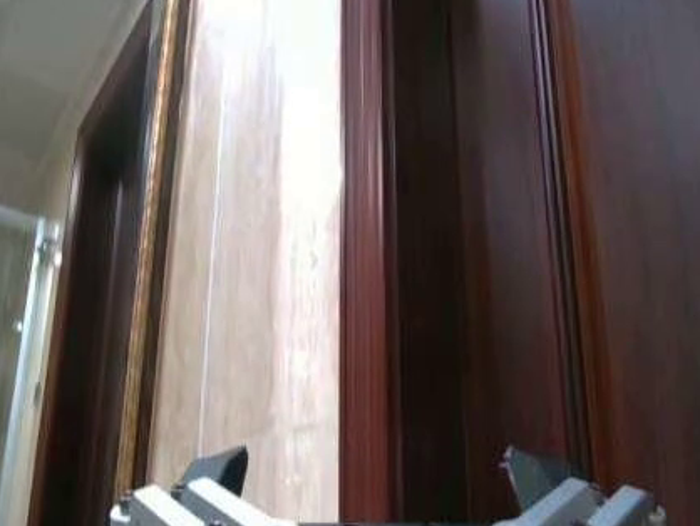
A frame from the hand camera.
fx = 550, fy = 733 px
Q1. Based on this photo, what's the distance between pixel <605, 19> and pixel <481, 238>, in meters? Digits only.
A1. 0.197

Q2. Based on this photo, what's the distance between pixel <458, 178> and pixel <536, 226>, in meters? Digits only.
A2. 0.124

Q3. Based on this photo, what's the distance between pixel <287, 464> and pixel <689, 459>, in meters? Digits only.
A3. 0.412

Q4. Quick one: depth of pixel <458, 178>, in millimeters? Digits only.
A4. 637

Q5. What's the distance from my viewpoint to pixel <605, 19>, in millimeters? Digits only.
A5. 519

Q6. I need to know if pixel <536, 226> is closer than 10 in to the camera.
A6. no

